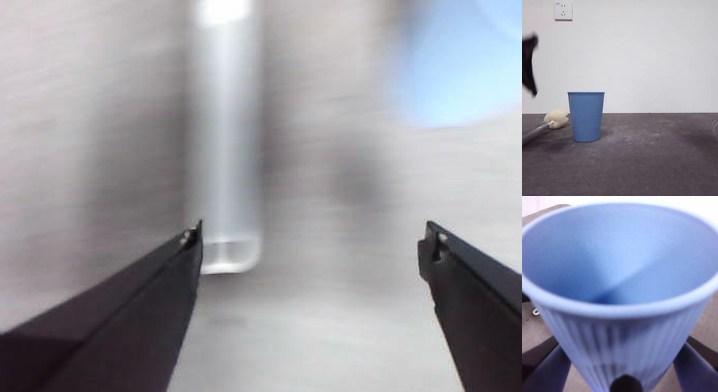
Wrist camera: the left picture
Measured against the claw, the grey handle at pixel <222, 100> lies left.
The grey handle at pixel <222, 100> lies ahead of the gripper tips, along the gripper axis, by 0.117 m.
